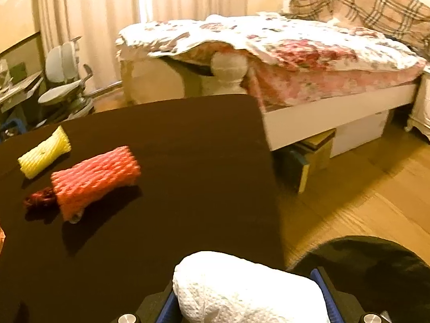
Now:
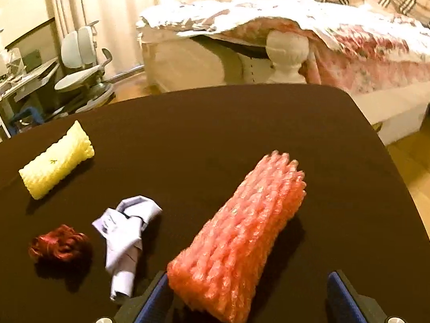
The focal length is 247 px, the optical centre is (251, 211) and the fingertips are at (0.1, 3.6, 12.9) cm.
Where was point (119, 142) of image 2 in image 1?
[90, 142]
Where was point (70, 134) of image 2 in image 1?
[55, 134]
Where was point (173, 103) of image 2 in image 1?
[132, 112]
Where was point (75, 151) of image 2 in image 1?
[58, 147]
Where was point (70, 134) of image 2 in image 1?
[55, 135]
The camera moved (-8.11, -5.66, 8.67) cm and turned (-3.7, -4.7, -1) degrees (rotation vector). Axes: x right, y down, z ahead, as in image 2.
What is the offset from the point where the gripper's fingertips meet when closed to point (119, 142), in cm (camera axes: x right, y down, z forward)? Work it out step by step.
Same point in image 1: (90, 142)
Lens distortion: too large to triangulate
Depth by eye ~ 23.0 cm
Right of the camera ~ -14.1 cm
Down from the camera ~ -7.4 cm
From the fingertips = (right, down, depth) - fingertips = (-14.1, -7.4, 23.0) - (0.1, 3.6, 12.9) = (-14.2, -11.0, 10.1) cm
Between the fingers? no
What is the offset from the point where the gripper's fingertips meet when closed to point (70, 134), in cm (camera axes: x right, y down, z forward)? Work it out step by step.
Same point in image 1: (55, 134)
Lens distortion: too large to triangulate
Depth by eye ~ 19.3 cm
Right of the camera ~ -18.5 cm
Down from the camera ~ -7.9 cm
From the fingertips = (right, down, depth) - fingertips = (-18.5, -7.9, 19.3) - (0.1, 3.6, 12.9) = (-18.6, -11.5, 6.4) cm
Between the fingers? no
